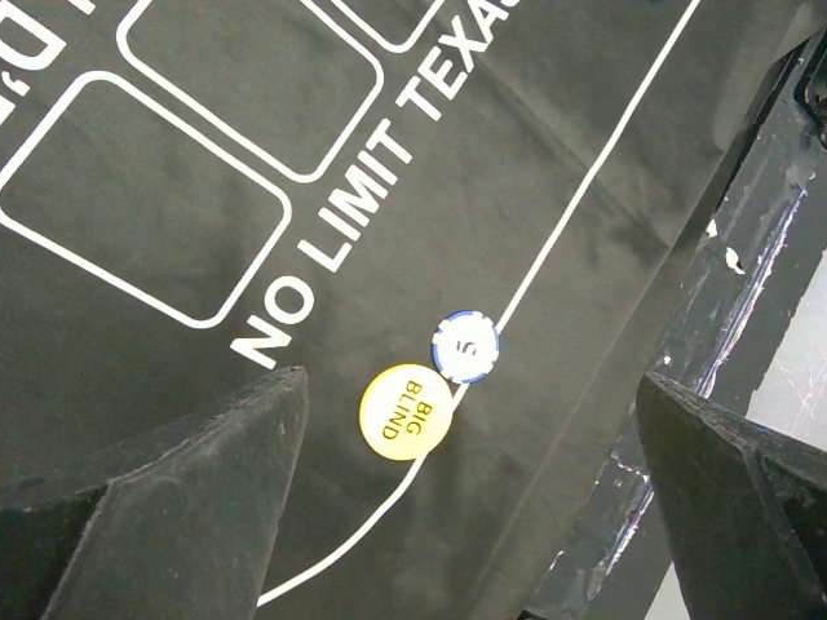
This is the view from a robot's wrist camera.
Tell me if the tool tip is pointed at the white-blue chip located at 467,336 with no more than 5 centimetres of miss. No
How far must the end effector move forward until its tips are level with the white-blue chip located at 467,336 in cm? Something like 10.5 centimetres.
